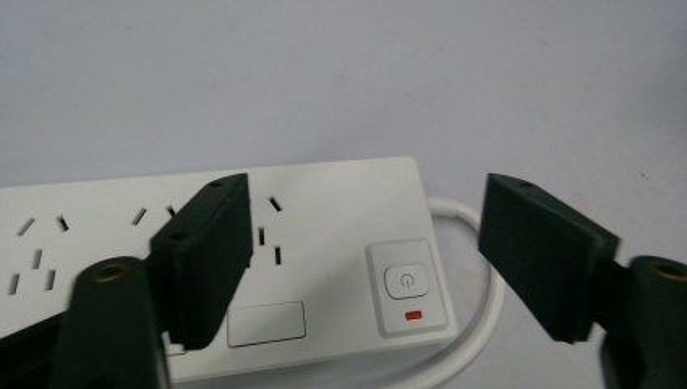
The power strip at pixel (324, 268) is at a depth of 14.7 cm.
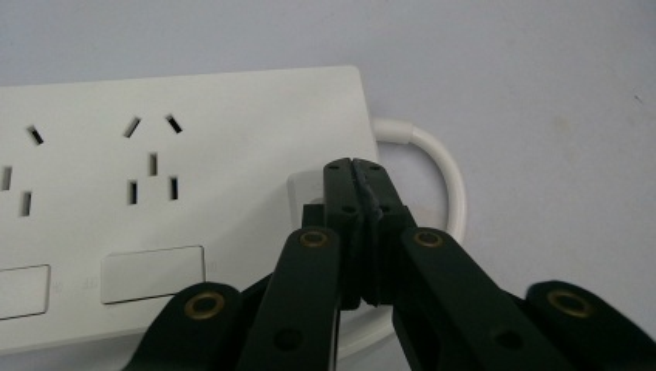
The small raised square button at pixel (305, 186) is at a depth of 11.2 cm.
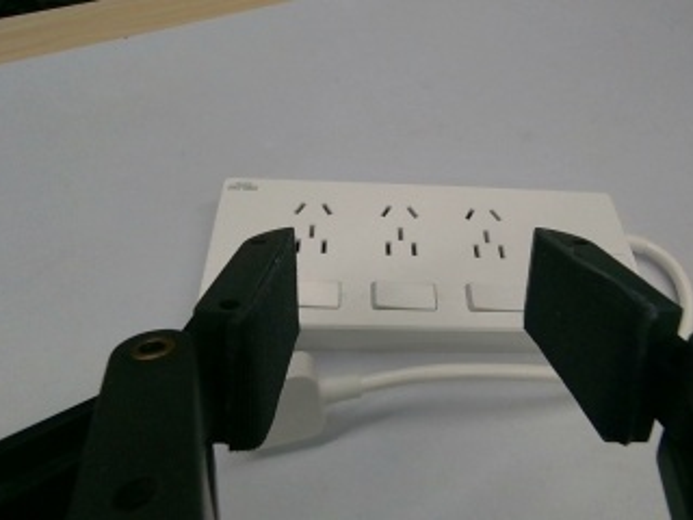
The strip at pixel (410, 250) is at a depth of 23.1 cm.
